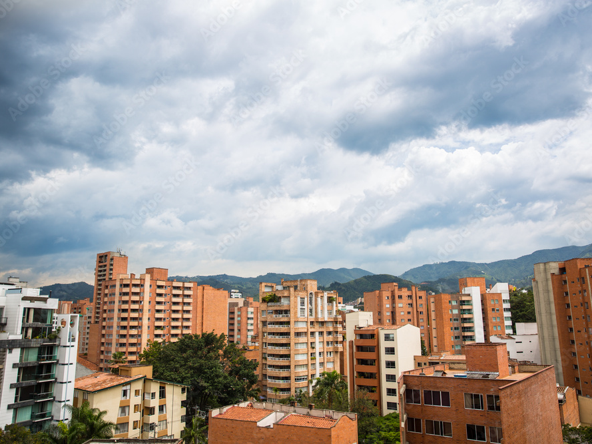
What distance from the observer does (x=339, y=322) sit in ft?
261

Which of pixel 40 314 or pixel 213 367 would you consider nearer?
pixel 40 314

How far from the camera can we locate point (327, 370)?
75214 millimetres

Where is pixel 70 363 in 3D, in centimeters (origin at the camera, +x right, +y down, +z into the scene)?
(-2255, 1417, 4174)

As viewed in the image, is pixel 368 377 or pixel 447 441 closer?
pixel 447 441

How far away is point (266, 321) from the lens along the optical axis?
73964 mm

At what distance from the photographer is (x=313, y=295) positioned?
75673 mm

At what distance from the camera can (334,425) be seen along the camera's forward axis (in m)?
30.4

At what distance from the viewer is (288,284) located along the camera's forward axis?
255ft

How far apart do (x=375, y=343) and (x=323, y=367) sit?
1866cm

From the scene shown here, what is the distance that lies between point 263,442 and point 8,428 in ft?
70.7

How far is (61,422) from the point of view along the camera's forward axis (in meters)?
37.9

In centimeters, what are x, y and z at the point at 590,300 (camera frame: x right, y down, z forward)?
(5220, 1400, 7146)

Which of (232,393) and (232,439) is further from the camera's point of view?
(232,393)

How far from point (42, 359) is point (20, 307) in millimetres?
5582

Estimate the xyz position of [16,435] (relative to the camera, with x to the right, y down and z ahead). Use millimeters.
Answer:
(-21129, 16150, 31666)

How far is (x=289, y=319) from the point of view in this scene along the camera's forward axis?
71352 mm

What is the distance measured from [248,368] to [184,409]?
15.6 meters

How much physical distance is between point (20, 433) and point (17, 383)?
755 cm

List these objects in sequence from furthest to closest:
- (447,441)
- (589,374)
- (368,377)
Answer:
(589,374) → (368,377) → (447,441)

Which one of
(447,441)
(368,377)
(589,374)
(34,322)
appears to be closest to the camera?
(447,441)

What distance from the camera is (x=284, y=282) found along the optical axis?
79580mm

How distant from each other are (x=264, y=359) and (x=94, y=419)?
37.2 m
